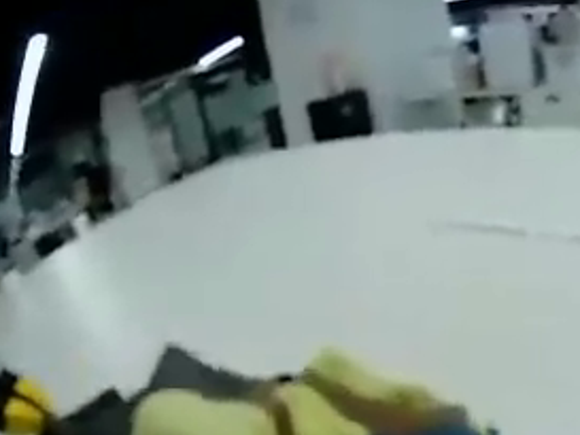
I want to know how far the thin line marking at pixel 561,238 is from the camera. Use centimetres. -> I'd estimate 37.1cm.
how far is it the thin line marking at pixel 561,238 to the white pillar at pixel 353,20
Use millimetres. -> 2478mm or so.
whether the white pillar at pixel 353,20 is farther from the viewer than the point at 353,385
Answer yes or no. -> yes
